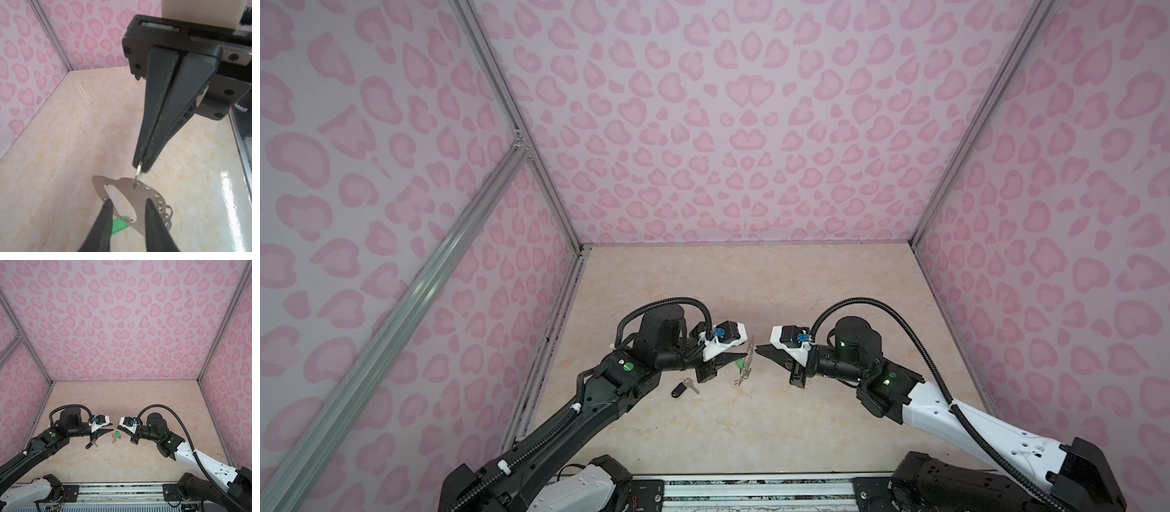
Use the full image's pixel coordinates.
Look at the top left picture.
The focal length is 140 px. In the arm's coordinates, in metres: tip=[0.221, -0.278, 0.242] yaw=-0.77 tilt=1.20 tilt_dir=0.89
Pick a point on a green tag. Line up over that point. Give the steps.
Green tag: at (119, 225)
Where the gripper would land: (153, 240)
Error right in the picture ≈ -0.067 m
Error up in the picture ≈ 0.024 m
Picture right, in the arm's axes = (cos(yaw), sin(yaw)) = (cos(-0.77), sin(-0.77)) = (0.718, -0.696)
Picture up, in the arm's axes = (-sin(yaw), cos(yaw)) = (0.696, 0.718)
Move = error right · picture right + error up · picture up = -0.067 · (0.718, -0.696) + 0.024 · (0.696, 0.718) = (-0.031, 0.064) m
Target = tip + move = (0.221, -0.278) + (-0.031, 0.064) = (0.190, -0.214) m
Length of the move = √((-0.031)² + 0.064²) = 0.071 m
Lined up before moving (within 0.02 m)? 0.071 ≥ 0.02, so no
